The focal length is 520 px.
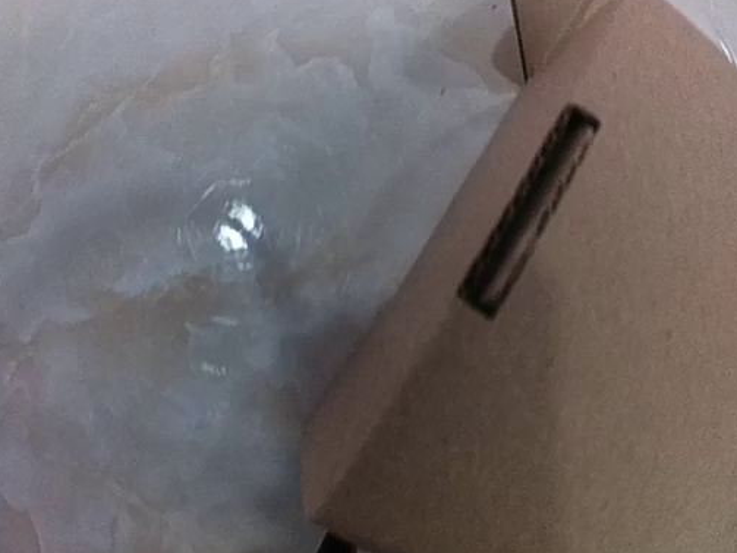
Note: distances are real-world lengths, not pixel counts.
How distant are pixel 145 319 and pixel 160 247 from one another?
1.6cm

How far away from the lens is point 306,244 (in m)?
0.108

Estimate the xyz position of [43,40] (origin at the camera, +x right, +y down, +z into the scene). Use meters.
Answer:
(-0.083, -0.060, 0.105)

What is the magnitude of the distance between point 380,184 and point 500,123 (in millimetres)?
32

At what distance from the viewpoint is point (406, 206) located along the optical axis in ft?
0.364

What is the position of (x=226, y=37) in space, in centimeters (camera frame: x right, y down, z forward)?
(-3.3, -5.6, 11.0)

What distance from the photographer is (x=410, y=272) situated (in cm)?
10.6

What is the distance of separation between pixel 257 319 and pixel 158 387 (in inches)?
1.04

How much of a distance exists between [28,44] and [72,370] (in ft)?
0.273

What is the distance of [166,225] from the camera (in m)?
0.105

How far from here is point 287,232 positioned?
0.108 m

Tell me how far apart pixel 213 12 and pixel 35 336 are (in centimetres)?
8.6

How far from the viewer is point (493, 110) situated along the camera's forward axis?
0.377ft

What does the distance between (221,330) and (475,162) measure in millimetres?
66

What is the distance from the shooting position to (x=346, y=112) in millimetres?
111

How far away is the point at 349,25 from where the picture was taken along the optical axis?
0.370 ft

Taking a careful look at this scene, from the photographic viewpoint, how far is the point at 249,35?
110 mm

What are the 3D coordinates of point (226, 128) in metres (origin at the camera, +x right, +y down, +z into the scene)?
(-0.031, -0.033, 0.108)
